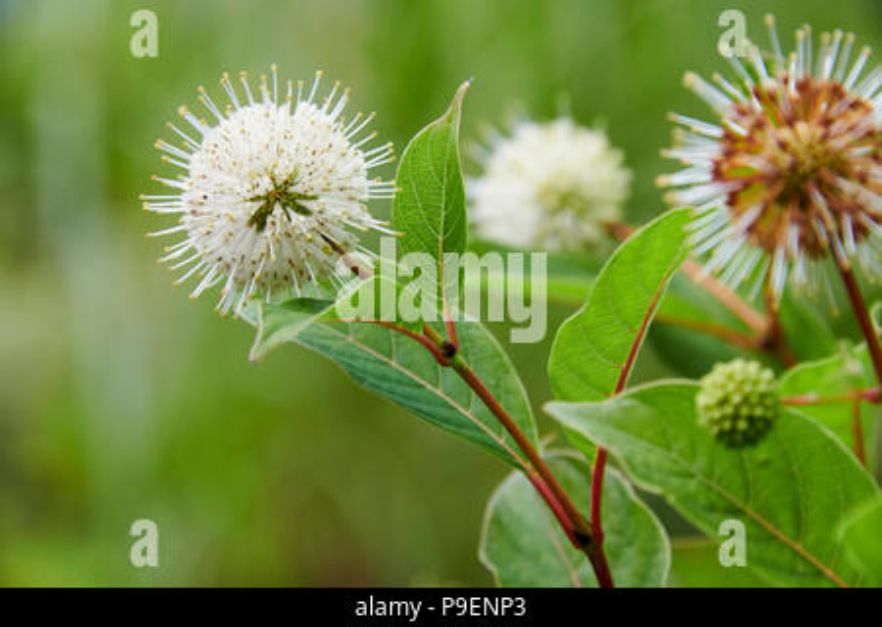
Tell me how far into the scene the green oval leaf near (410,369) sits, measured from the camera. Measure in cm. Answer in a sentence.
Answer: The green oval leaf near (410,369) sits 19.5 centimeters from the camera.
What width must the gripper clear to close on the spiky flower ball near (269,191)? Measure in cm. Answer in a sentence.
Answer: The spiky flower ball near (269,191) is roughly 3.5 centimeters across.
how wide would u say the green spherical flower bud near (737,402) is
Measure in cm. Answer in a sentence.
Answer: Measured across, the green spherical flower bud near (737,402) comes to 1.1 centimeters.
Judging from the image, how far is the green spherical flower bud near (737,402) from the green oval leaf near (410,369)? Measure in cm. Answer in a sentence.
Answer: The Euclidean distance from the green spherical flower bud near (737,402) to the green oval leaf near (410,369) measures 4.7 centimeters.
